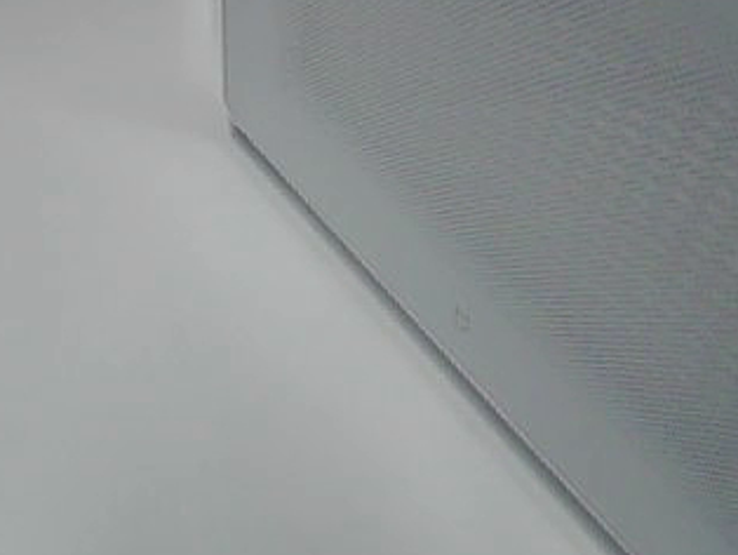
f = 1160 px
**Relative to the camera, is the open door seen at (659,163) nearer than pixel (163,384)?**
yep

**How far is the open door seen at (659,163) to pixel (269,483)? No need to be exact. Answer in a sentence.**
The distance separating the open door seen at (659,163) and pixel (269,483) is roughly 0.18 m.

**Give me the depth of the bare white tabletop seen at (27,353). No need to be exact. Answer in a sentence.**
The bare white tabletop seen at (27,353) has a depth from the camera of 0.44 m.

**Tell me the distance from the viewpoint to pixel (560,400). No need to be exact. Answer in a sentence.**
The camera is separated from pixel (560,400) by 0.40 m.

